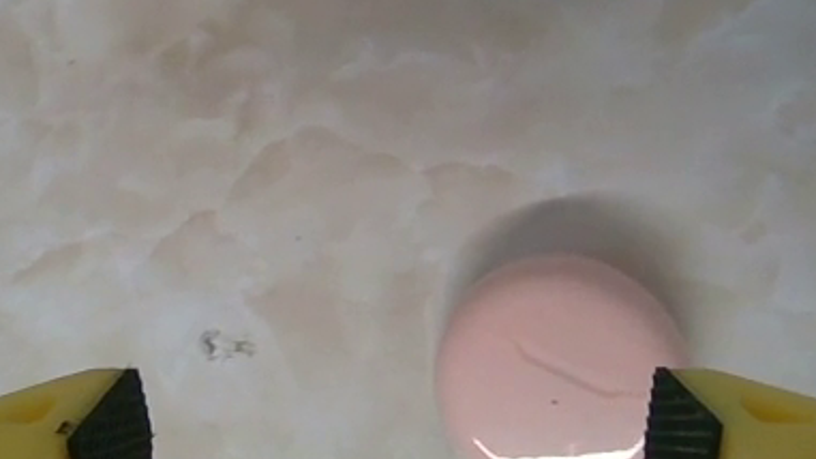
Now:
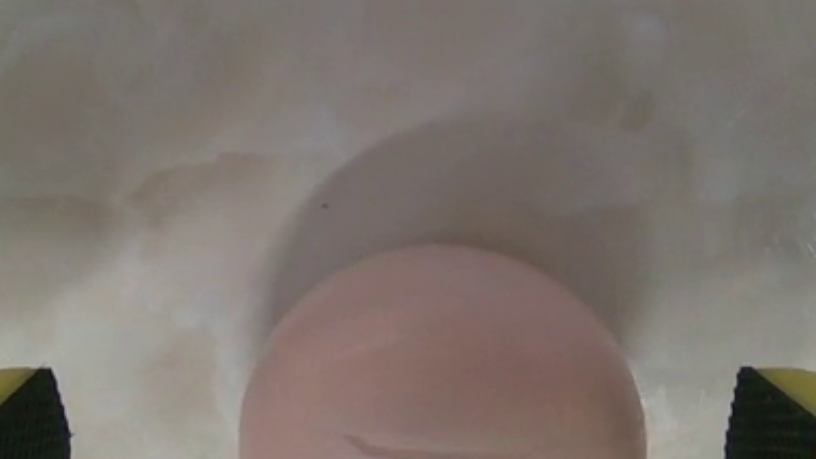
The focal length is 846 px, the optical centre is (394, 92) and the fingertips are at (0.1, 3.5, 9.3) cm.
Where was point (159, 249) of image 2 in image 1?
[431, 208]
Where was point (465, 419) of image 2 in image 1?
[586, 356]
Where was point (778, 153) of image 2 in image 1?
out of view
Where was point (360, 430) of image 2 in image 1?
[521, 344]
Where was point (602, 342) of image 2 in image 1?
[683, 348]
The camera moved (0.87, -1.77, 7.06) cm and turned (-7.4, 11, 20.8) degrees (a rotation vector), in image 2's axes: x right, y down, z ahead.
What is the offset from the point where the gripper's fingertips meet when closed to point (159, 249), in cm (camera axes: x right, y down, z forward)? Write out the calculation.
In image 1: (431, 208)
Lens distortion: small
With the camera's turn undone = (431, 208) rotated by (7.4, -11, -20.8) degrees = (291, 109)
Disparity in y = 109 - 249 = -140 px
Pixels from centre = 109 - 92 = 17 px
Depth = (focal length × move down - pixels from centre × move ahead) / disparity = (846 × (-1.77) - 17 × 7.06) / (-140) = (-1497.42 - 120.02) / (-140) = -1617.44 / (-140) = 11.6 cm
Right of the camera = (x - centre x) × depth / focal length = (159 - 394) × 11.6 / 846 = -3.2 cm
Down from the camera = (y - centre y) × depth / focal length = (249 - 92) × 11.6 / 846 = 2.2 cm
Offset = (right, down, depth) - fingertips = (-3.2, 2.2, 11.6) - (0.1, 3.5, 9.3) = (-3.3, -1.3, 2.3) cm
Between the fingers? no
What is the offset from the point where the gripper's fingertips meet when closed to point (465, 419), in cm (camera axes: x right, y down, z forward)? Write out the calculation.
In image 1: (586, 356)
Lens distortion: small
With the camera's turn undone = (586, 356) rotated by (7.4, -11, -20.8) degrees = (478, 184)
Disparity in y = 184 - 419 = -235 px
Pixels from centre = 184 - 92 = 92 px
Depth = (focal length × move down - pixels from centre × move ahead) / disparity = (846 × (-1.77) - 92 × 7.06) / (-235) = (-1497.42 - 649.52) / (-235) = -2146.94 / (-235) = 9.1 cm
Right of the camera = (x - centre x) × depth / focal length = (465 - 394) × 9.1 / 846 = 0.8 cm
Down from the camera = (y - centre y) × depth / focal length = (419 - 92) × 9.1 / 846 = 3.5 cm
Offset = (right, down, depth) - fingertips = (0.8, 3.5, 9.1) - (0.1, 3.5, 9.3) = (0.7, 0.0, -0.2) cm
Between the fingers? yes
